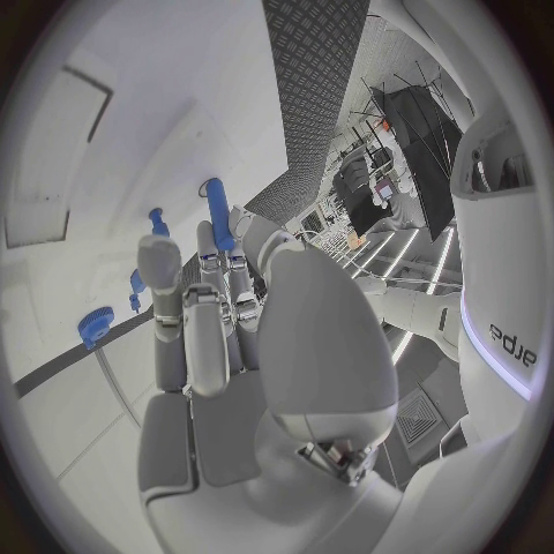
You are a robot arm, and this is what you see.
the spot at [237, 104] distance to camera: 76 mm
the blue peg at pixel [217, 212] range from camera: 119 mm
the spot at [278, 182] camera distance: 246 mm
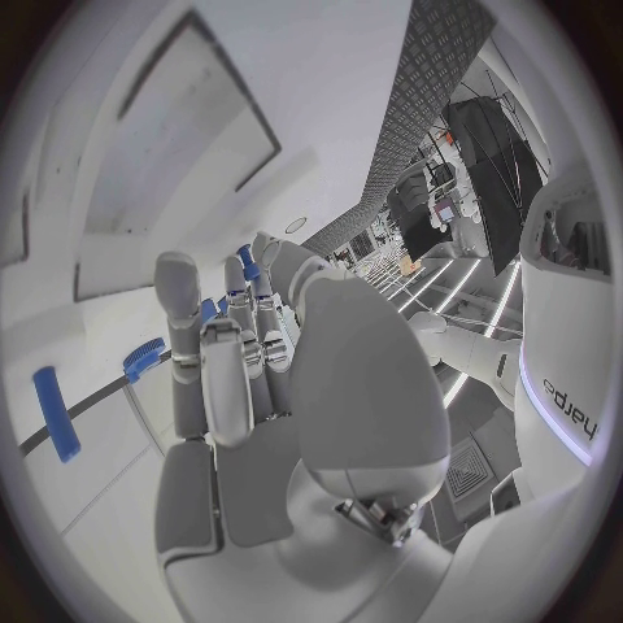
the spot at [399, 136] distance to camera: 109 mm
the spot at [423, 200] range from camera: 1516 mm
the spot at [408, 186] camera distance: 1476 mm
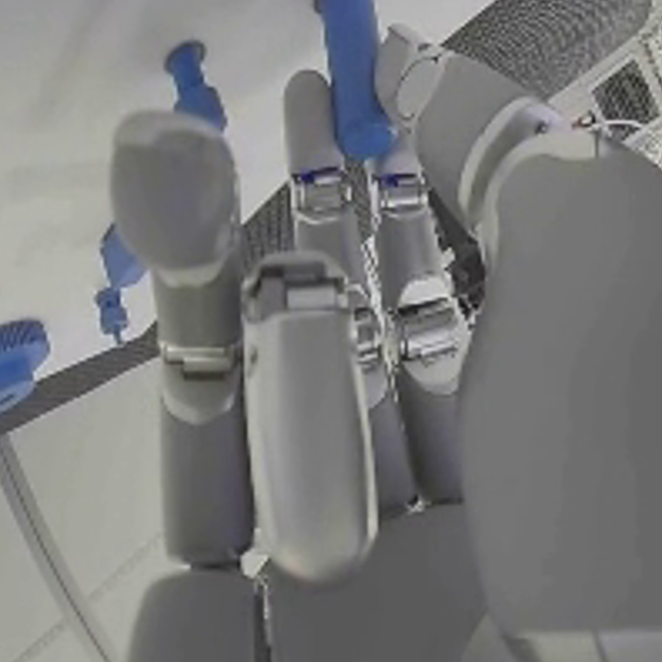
the spot at [118, 272] distance to camera: 183 mm
the smaller peg at pixel [192, 75] range from camera: 117 mm
the spot at [105, 252] camera distance: 187 mm
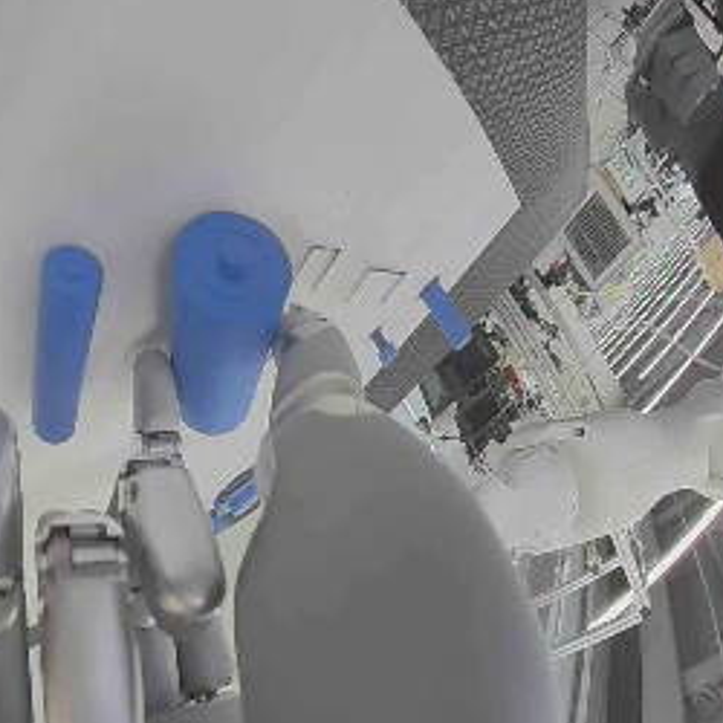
the slimmer blue peg at pixel [65, 339] distance to camera: 71 mm
the spot at [215, 131] range from camera: 87 mm
the spot at [209, 143] camera distance: 88 mm
